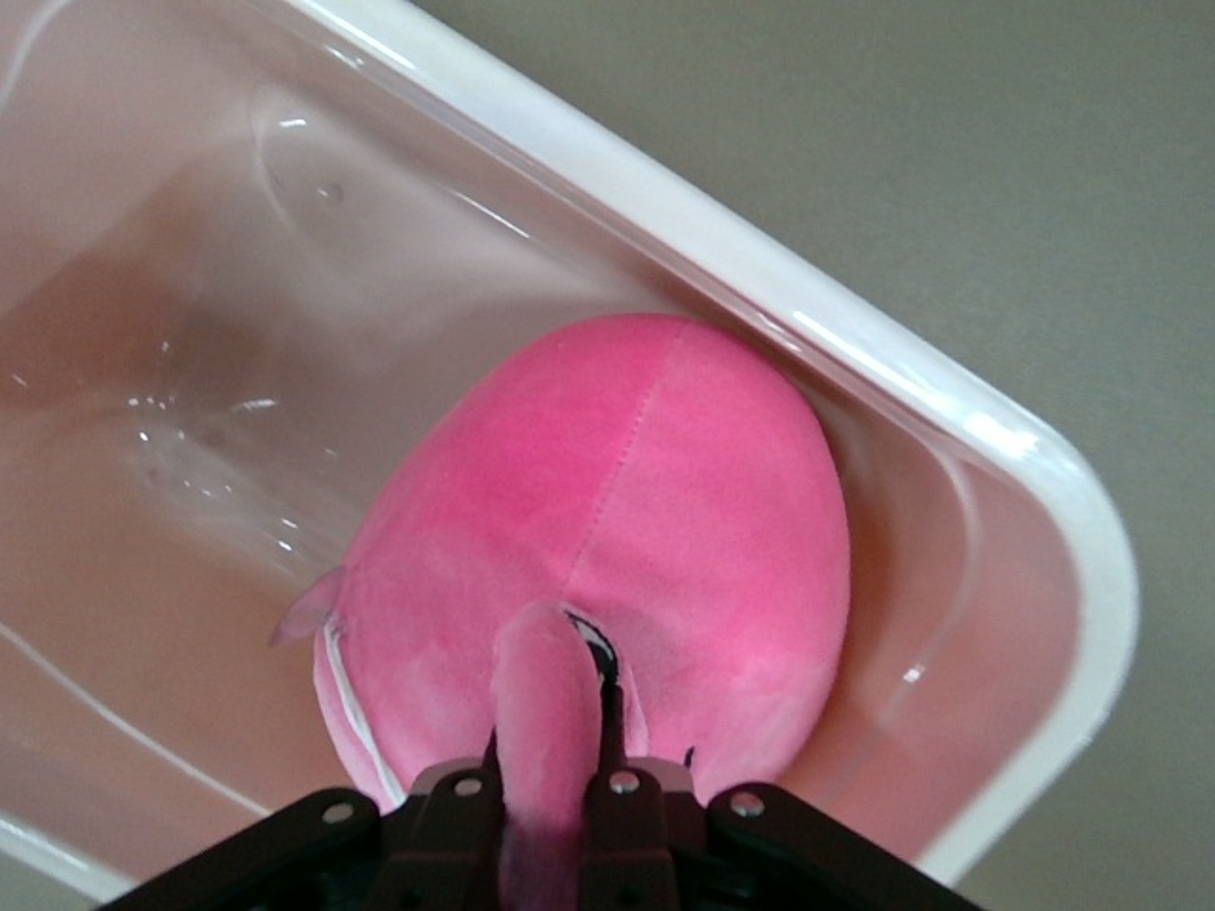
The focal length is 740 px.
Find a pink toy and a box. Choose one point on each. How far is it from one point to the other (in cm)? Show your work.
Pink toy: at (635, 475), depth ≈ 18.6 cm
Box: at (289, 217), depth ≈ 28.7 cm
Offset in the image plane ≈ 16.5 cm
Depth offset = 28.7 - 18.6 = 10.1 cm
Straight-line distance = √(offset in the image plane² + depth offset²) = √(16.5² + 10.1²) = 19.3 cm
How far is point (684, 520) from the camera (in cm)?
18.4
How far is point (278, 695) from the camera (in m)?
0.28
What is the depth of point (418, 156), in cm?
27.7
